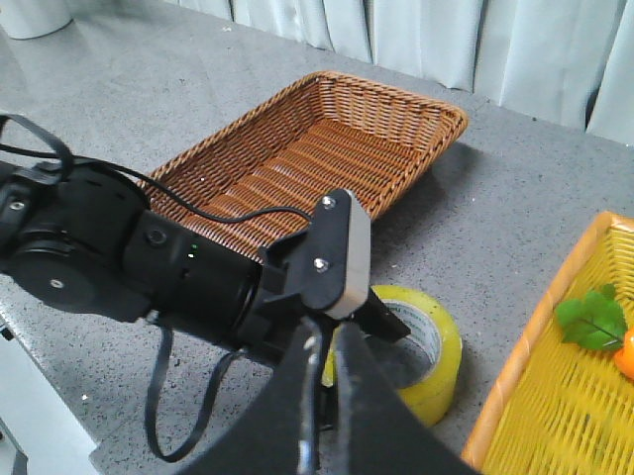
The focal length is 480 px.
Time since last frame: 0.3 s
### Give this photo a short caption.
Robot gripper reaching for a yellow roll

### Which sits in front relative to the camera, the spot at [107, 132] or the spot at [76, 292]?
The spot at [76, 292].

### Give me the range from the camera to the tape at [436, 347]. Measure in cm.
Approx. 37.7cm.

### In the actual world, the spot at [249, 66] is how far from the tape at [436, 347], in cm?
Approx. 63.1cm.

### What distance separates the spot at [249, 66] from the camera, in cm?
Approx. 84.1cm.

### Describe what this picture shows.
A black robotic gripper with cables reaches toward a yellow roll on a speckled grey surface, with a brown woven basket behind it and a yellow-orange tray holding something green and orange at the right.

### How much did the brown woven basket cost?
Can't tell from the photo.

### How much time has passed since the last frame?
0.3 s

